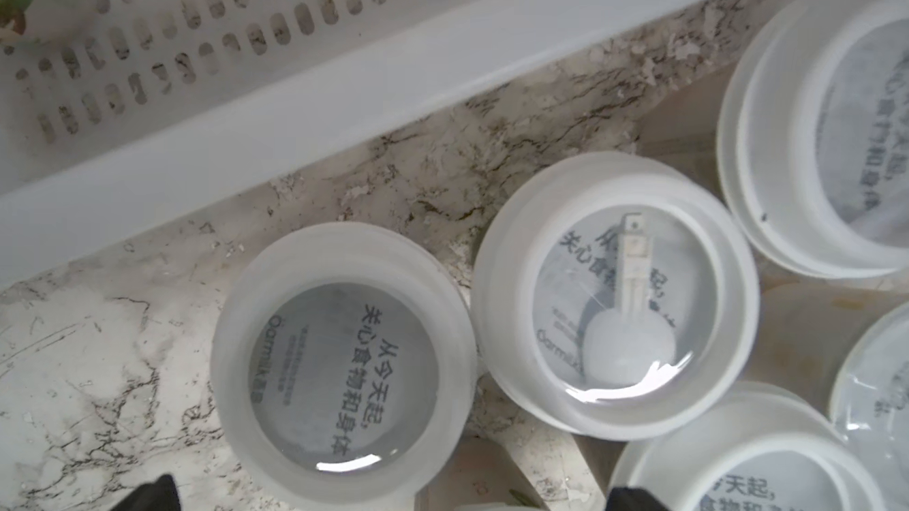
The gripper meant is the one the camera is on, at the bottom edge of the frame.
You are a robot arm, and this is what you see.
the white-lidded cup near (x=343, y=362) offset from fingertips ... 1.1 cm left, 1.4 cm up and 2.7 cm forward
